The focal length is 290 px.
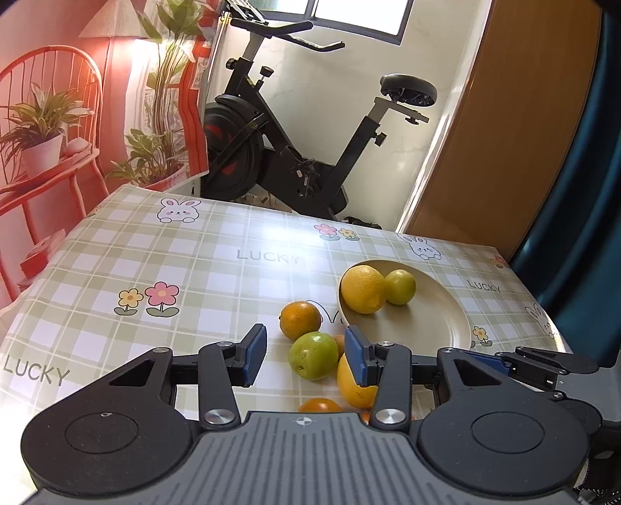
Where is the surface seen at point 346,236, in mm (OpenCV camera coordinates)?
(73, -44, 495)

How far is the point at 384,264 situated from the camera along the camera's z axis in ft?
1.334

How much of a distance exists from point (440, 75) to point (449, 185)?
2.257ft

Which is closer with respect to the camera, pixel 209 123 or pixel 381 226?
pixel 209 123

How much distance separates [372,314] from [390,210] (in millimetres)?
1087

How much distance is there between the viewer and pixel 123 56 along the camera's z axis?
0.541 metres

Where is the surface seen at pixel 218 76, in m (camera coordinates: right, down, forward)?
(-0.414, -0.896, 1.146)

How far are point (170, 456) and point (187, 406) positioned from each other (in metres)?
0.202

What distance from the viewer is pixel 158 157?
89.7 centimetres

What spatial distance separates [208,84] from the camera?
0.991 metres

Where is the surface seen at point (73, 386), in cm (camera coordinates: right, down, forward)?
(-21.1, 11.3, 18.3)

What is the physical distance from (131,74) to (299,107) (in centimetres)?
81.8

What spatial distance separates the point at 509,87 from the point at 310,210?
0.872 m

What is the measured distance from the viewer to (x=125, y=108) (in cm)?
68.2

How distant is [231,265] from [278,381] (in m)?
0.170

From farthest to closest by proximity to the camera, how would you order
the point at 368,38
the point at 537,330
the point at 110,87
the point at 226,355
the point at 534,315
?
the point at 368,38 → the point at 110,87 → the point at 534,315 → the point at 537,330 → the point at 226,355

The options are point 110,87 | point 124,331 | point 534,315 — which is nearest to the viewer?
point 124,331

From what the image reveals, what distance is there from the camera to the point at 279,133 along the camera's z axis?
103.9 centimetres

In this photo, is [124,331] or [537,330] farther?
[537,330]

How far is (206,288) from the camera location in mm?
327

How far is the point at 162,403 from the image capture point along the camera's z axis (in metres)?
0.061

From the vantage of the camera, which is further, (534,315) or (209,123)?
(209,123)

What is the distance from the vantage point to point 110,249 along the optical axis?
330 mm
